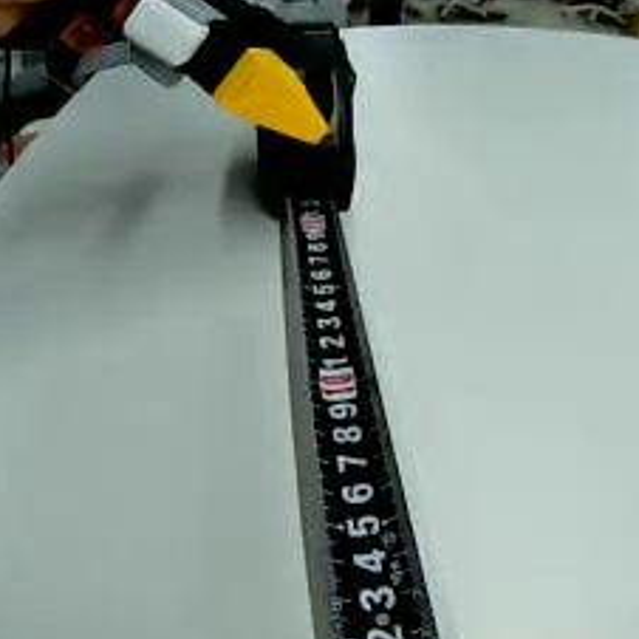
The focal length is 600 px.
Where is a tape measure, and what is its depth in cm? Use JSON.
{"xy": [368, 581], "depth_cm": 13.4}
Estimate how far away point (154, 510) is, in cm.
15.7
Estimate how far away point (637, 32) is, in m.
3.588
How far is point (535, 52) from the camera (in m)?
0.505
